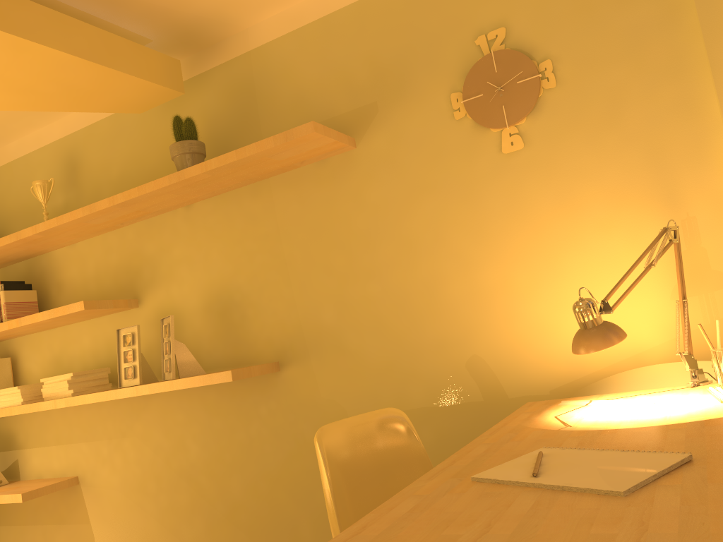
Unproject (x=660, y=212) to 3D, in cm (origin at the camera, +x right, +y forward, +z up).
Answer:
(92, 192, 18)

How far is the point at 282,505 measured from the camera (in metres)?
2.56

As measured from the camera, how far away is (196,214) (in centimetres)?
281

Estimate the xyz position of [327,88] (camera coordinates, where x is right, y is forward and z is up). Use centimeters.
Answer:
(-14, 249, 73)

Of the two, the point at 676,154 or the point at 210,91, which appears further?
the point at 210,91

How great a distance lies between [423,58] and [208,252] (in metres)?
1.24

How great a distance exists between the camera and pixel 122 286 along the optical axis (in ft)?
9.92

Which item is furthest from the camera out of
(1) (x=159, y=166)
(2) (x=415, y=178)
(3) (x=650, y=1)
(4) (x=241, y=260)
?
(1) (x=159, y=166)

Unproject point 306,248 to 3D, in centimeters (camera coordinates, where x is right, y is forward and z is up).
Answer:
(-22, 253, 9)

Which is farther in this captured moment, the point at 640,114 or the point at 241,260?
the point at 241,260

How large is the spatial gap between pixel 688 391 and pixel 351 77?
160 centimetres

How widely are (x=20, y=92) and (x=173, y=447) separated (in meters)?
1.62

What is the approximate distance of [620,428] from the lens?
1358mm

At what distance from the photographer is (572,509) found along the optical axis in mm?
873

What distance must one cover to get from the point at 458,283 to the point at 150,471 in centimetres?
174

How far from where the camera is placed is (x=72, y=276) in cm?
320

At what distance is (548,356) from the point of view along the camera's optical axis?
6.79 ft

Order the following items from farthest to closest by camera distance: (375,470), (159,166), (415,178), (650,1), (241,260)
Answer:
(159,166), (241,260), (415,178), (650,1), (375,470)

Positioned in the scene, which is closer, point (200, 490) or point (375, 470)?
point (375, 470)

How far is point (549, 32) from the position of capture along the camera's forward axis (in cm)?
208

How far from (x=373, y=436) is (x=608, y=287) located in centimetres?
88

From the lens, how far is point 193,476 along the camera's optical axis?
2789 mm

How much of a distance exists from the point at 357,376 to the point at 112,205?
1258mm
